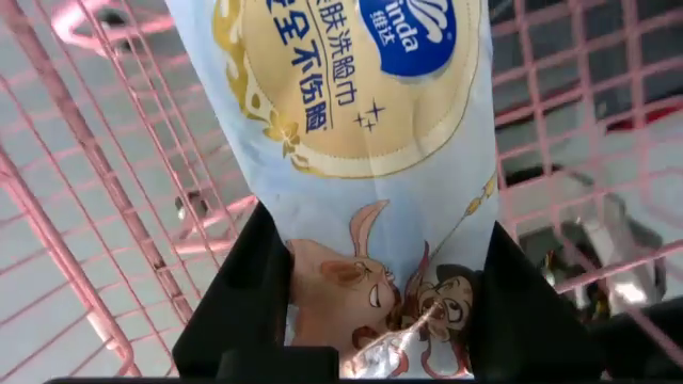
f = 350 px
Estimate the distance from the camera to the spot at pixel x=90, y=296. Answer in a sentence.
From the viewpoint of this photo, the spot at pixel x=90, y=296 is 253mm away.
